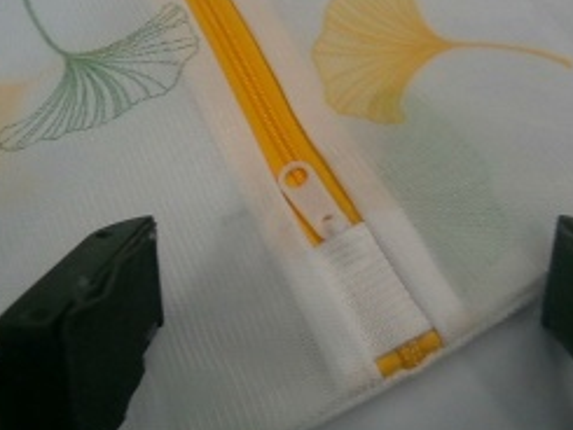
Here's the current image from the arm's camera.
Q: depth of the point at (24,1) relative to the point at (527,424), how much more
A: 53 mm.
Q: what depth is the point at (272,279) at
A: 110 mm.
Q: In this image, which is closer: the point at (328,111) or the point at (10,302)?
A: The point at (10,302).
